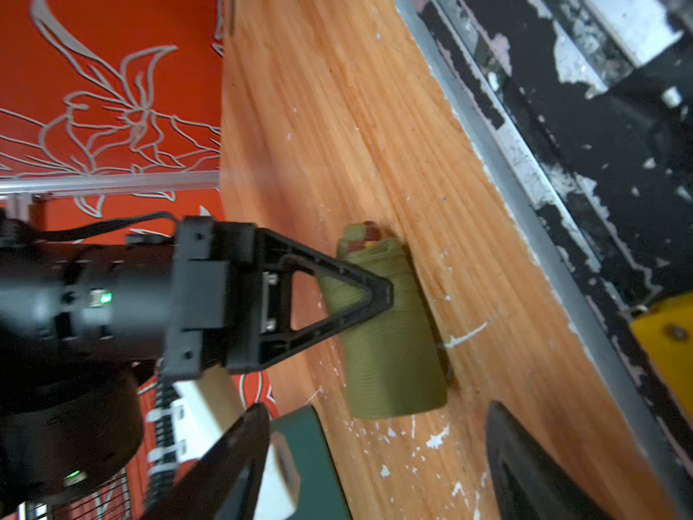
Prompt: At what distance from the camera does the roll seen at 389,347 appear?
a: 4 inches b: 6 inches
Response: b

Prompt: how far away is the point at 590,229 from the camera in this shot
a: 2 inches b: 4 inches
Response: b

Prompt: Calculate the distance from the point at 353,318 to the point at 590,229.
a: 2 inches b: 5 inches c: 3 inches
Response: b

Prompt: how far apart the roll seen at 389,347 and the point at 130,436
a: 6 inches b: 9 inches
Response: a

Prompt: Of the two, the point at 652,219 and the point at 353,318, which one is farther back?
a: the point at 652,219 b: the point at 353,318
Response: b

Prompt: the camera and the point at 207,101 less than 10 inches apart?
a: No b: Yes
Response: a

Prompt: What's the depth to the point at 617,393?
a: 8 inches b: 4 inches c: 17 inches
Response: b

Prompt: The point at 207,101 to the point at 617,393, how far?
a: 145 inches b: 311 inches c: 32 inches d: 68 inches
Response: c

